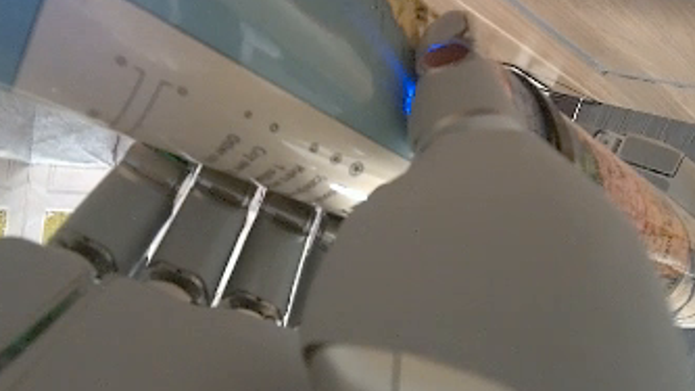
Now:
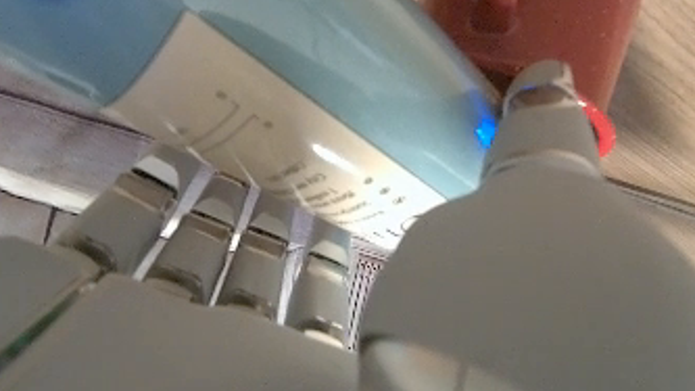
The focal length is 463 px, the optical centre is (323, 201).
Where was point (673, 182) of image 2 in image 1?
out of view
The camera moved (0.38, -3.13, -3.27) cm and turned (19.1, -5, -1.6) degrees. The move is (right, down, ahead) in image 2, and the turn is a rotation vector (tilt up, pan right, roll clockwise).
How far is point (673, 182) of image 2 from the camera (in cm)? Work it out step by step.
In image 1: out of view, so can't triangulate
Depth by eye ~ 36.2 cm
